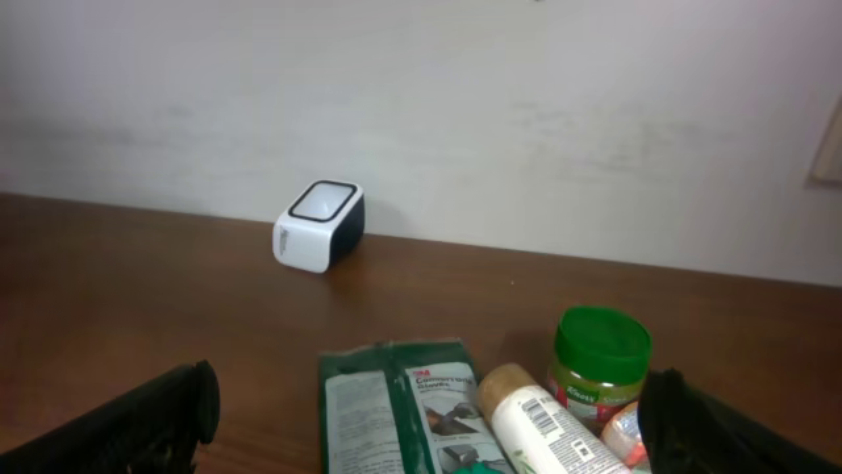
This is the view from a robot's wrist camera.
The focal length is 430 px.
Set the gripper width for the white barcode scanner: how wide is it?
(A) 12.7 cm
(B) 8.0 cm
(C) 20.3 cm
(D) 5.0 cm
A

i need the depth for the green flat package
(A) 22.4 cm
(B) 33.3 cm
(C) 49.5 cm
B

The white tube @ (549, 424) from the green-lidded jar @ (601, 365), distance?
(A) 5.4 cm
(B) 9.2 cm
A

